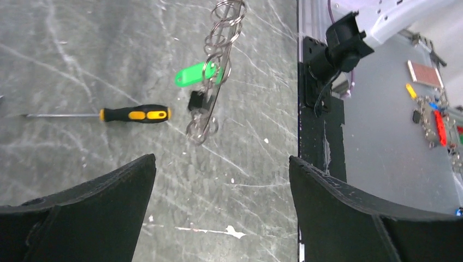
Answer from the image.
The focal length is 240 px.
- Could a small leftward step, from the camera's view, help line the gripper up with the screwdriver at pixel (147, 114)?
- yes
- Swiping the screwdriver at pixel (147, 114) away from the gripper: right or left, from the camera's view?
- left
